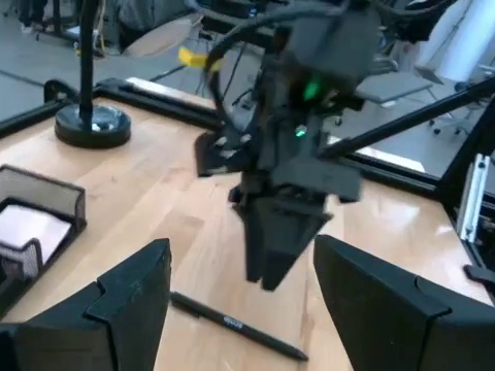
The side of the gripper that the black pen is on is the left.
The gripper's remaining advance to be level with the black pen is 17.2cm.
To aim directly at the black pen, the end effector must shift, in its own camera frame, down.
